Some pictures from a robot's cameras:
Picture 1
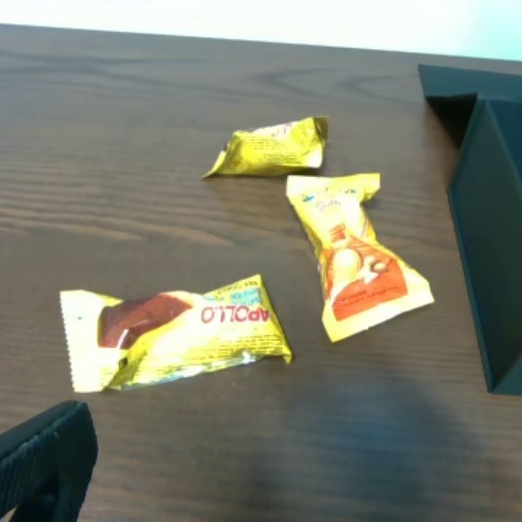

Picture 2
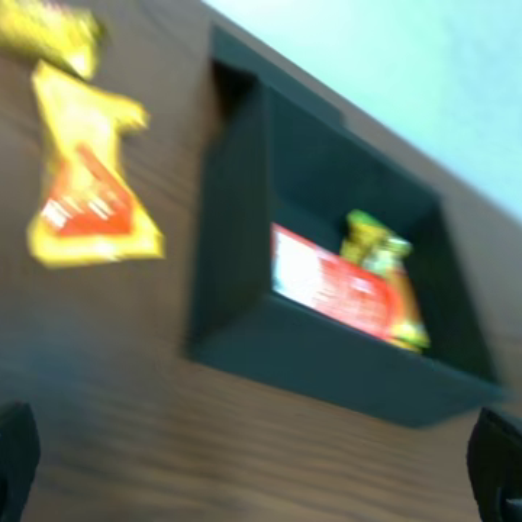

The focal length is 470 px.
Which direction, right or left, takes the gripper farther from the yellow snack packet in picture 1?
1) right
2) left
2
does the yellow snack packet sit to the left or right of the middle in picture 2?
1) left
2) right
1
